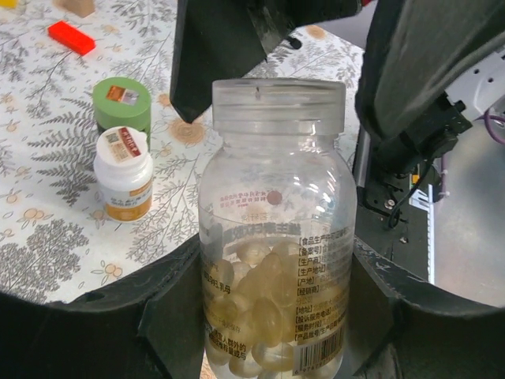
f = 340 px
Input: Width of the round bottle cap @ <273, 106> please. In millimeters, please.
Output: approximately 14mm
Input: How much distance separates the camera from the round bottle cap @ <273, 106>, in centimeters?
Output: approximately 8.5cm
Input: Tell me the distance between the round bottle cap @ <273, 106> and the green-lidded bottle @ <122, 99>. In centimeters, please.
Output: approximately 27.0cm
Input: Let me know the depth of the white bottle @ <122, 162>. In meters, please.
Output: approximately 0.275m
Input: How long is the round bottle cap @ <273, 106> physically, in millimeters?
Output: approximately 36mm
